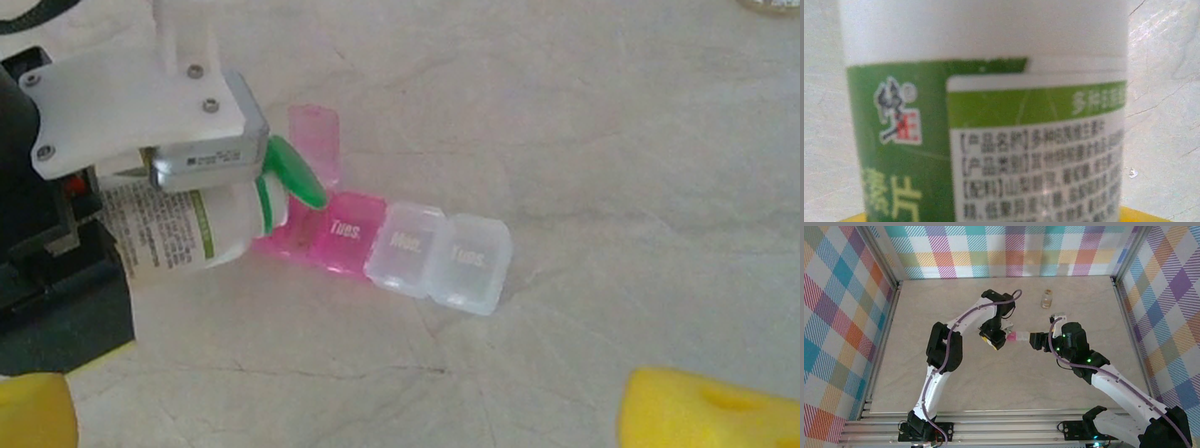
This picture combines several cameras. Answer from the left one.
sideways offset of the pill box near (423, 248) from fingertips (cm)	right by 3.8
